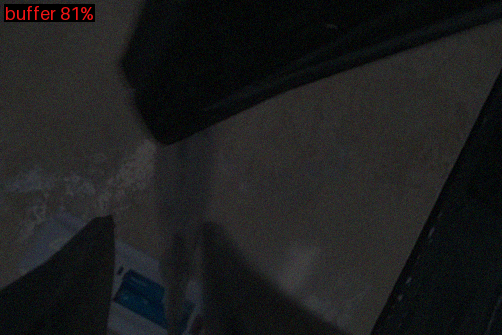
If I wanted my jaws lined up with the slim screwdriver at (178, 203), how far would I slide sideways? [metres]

right 0.007 metres

